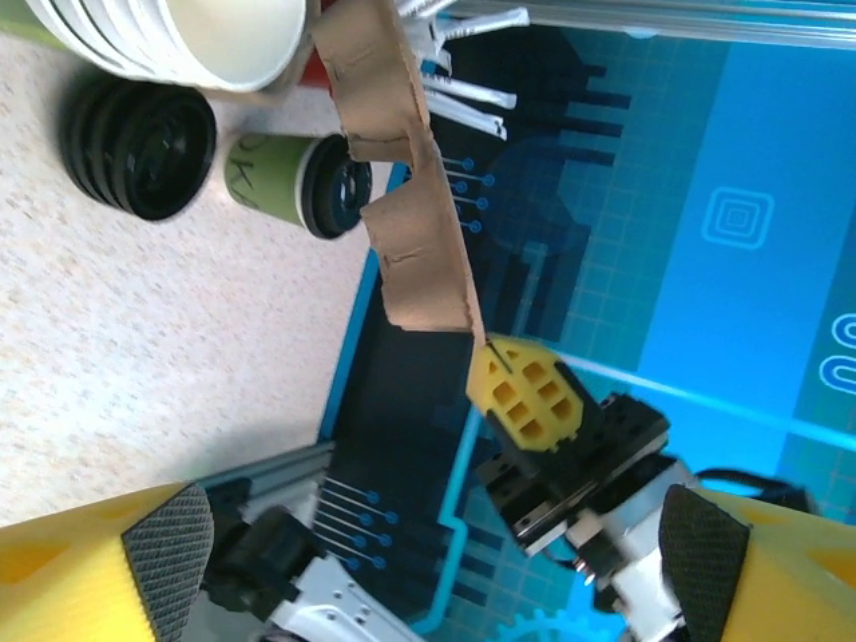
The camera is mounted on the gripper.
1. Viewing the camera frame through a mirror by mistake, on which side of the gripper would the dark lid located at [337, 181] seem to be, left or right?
Right.
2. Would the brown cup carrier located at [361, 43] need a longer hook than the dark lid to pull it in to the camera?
No.
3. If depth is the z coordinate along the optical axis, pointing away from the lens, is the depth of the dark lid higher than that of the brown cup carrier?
Yes.
